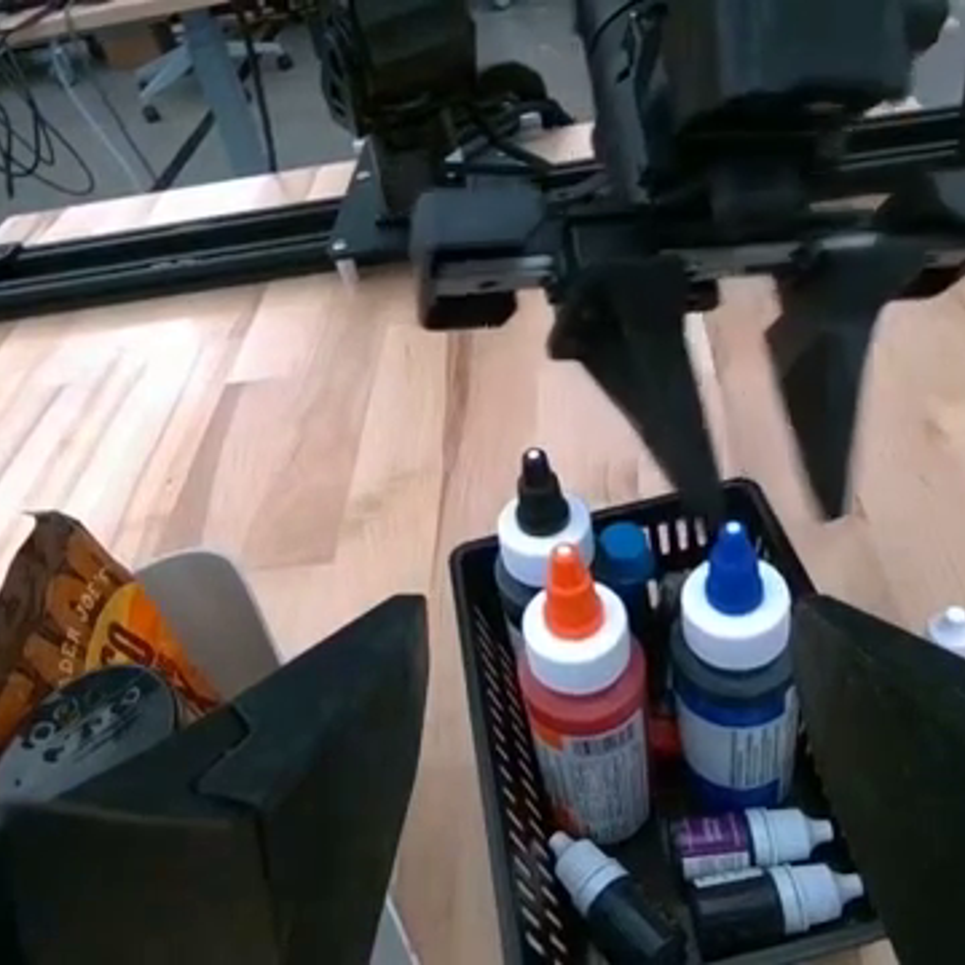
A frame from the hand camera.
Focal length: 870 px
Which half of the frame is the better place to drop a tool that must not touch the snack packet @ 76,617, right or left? right
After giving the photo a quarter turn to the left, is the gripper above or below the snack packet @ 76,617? above
